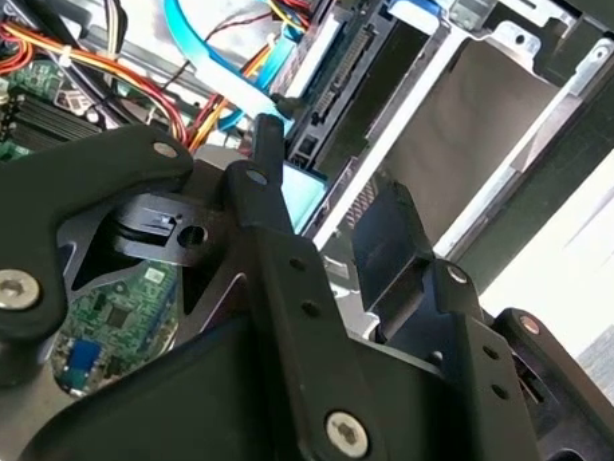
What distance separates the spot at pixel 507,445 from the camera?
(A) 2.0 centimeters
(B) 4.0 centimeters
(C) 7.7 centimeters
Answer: C
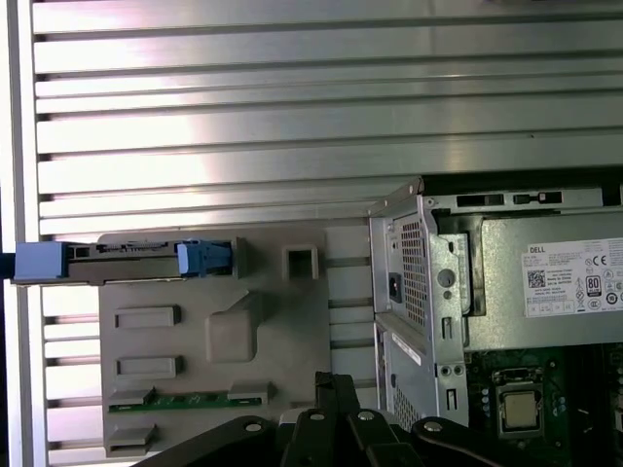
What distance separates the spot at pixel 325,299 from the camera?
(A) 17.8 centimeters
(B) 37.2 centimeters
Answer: B
